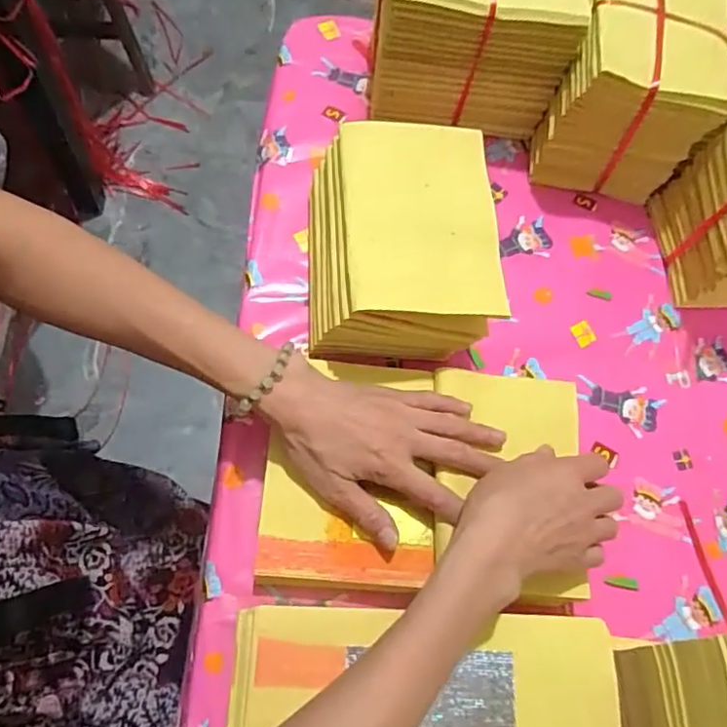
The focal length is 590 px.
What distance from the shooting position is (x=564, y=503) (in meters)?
0.380

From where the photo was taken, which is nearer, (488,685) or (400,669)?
(400,669)

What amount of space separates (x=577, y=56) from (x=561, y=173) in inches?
3.95

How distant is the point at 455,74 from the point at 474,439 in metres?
0.321

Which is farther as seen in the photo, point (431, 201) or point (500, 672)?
point (431, 201)

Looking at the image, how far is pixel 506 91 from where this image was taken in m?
0.542

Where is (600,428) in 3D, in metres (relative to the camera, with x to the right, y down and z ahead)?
(0.200, 0.055, 0.505)

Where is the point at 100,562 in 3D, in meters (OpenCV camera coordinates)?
(-0.244, 0.185, 0.536)

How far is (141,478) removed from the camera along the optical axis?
60.3cm

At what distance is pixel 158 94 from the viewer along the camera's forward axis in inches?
57.28

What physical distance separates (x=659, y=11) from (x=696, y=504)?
0.407 m

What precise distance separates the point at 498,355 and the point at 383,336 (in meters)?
0.123

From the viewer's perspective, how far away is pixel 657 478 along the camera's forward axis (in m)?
0.499

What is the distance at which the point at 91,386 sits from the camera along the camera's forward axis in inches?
47.44

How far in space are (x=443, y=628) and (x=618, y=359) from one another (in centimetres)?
31.6

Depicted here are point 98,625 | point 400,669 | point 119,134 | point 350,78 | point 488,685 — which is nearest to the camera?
point 400,669

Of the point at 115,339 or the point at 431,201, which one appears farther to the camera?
the point at 431,201

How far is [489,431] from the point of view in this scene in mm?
443

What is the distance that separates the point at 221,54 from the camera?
1.512 m

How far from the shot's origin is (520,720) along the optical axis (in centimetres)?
37.2

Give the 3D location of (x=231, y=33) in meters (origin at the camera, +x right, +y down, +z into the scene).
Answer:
(-0.342, -0.848, 1.528)

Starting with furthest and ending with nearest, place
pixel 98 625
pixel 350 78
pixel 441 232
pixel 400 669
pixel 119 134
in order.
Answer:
pixel 119 134 > pixel 350 78 > pixel 98 625 > pixel 441 232 > pixel 400 669

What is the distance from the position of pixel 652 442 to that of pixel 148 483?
0.481 m
